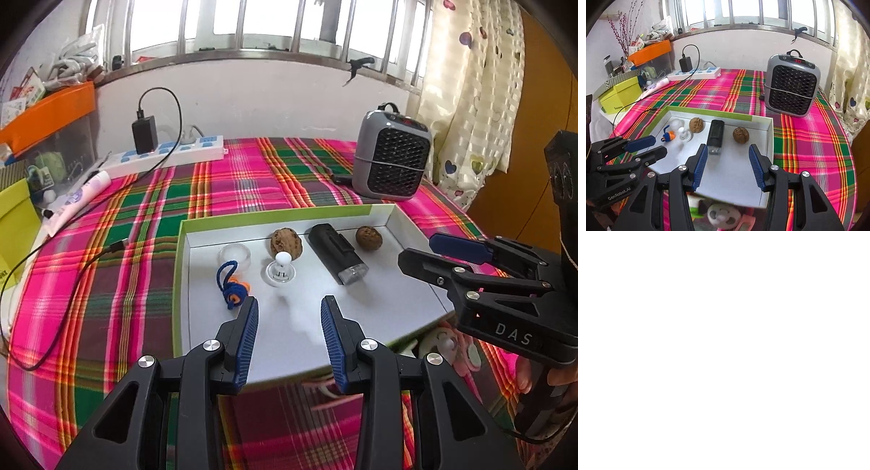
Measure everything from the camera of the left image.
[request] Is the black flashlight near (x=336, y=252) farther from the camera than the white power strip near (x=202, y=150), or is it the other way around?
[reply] Probably the white power strip.
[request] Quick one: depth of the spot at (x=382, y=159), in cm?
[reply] Around 26.5 cm.
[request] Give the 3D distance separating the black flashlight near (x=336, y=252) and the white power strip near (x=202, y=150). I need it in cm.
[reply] They're about 29.6 cm apart.
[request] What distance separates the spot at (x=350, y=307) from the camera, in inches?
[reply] Estimated at 7.1 in.
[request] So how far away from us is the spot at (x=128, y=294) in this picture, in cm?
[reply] I'd estimate 16.2 cm.
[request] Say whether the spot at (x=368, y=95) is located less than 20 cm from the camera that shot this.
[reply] no
